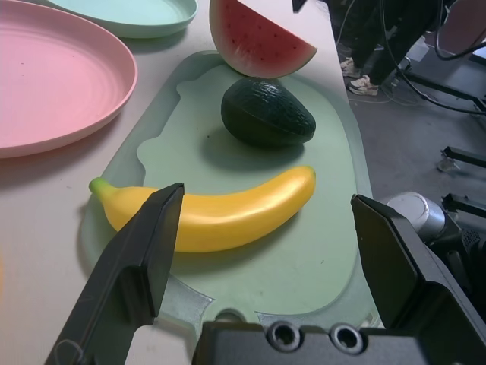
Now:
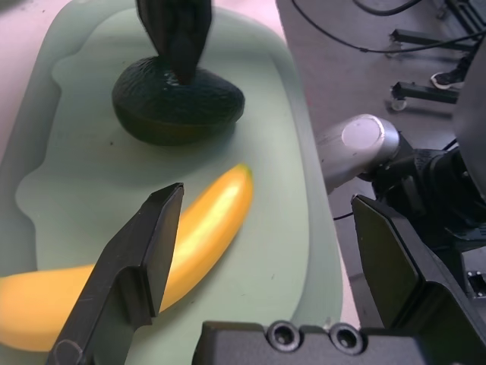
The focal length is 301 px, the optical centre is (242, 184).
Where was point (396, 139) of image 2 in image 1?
[441, 220]
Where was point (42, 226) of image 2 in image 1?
[149, 173]
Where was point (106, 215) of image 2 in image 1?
[195, 179]
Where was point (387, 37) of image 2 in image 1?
[439, 153]
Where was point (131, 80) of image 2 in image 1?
[242, 86]
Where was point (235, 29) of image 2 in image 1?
[311, 90]
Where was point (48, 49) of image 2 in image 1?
[176, 74]
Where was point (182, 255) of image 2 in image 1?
[255, 208]
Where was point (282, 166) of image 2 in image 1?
[338, 185]
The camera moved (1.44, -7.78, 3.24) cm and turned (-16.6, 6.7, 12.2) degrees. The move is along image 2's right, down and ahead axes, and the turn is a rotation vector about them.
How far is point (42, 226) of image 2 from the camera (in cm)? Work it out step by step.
Same point in image 1: (149, 173)
Lens distortion: small
Without the rotation = (149, 173) rotated by (16.6, -6.7, -12.2) degrees = (93, 107)
Disparity in y = 107 − 226 = -119 px
Pixels from centre = 107 − 184 = -77 px
Depth = (focal length × move down − pixels from centre × move ahead) / disparity = (301 × (-7.78) − (-77) × 3.24) / (-119) = (-2341.78 − (-249.48)) / (-119) = -2092.3 / (-119) = 17.6 cm
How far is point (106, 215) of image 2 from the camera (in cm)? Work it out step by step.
Same point in image 1: (195, 179)
Lens distortion: small
Without the rotation = (195, 179) rotated by (16.6, -6.7, -12.2) degrees = (145, 103)
Disparity in y = 103 − 215 = -112 px
Pixels from centre = 103 − 184 = -81 px
Depth = (focal length × move down − pixels from centre × move ahead) / disparity = (301 × (-7.78) − (-81) × 3.24) / (-112) = (-2341.78 − (-262.44)) / (-112) = -2079.34 / (-112) = 18.6 cm
